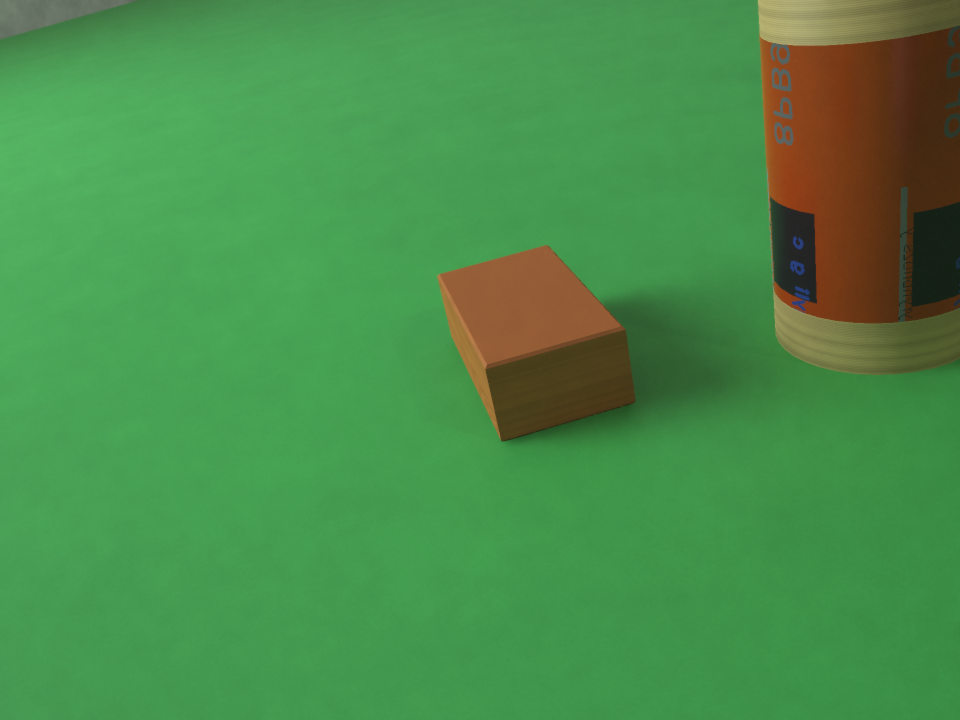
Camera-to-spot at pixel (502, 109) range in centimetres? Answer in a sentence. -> From the viewpoint of this photo, the spot at pixel (502, 109) is 58.6 centimetres away.
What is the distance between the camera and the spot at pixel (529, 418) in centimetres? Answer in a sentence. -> Measured from the camera, the spot at pixel (529, 418) is 23.8 centimetres away.
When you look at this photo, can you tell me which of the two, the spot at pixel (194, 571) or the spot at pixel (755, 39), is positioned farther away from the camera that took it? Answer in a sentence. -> Of the spot at pixel (194, 571) and the spot at pixel (755, 39), the more distant from the viewpoint is the spot at pixel (755, 39).
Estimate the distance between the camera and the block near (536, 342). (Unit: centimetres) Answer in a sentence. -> The block near (536, 342) is at a depth of 23.5 centimetres.
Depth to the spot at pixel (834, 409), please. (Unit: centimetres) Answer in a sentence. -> The estimated depth of the spot at pixel (834, 409) from the camera is 22.3 centimetres.
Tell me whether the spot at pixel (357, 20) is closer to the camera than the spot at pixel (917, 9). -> no
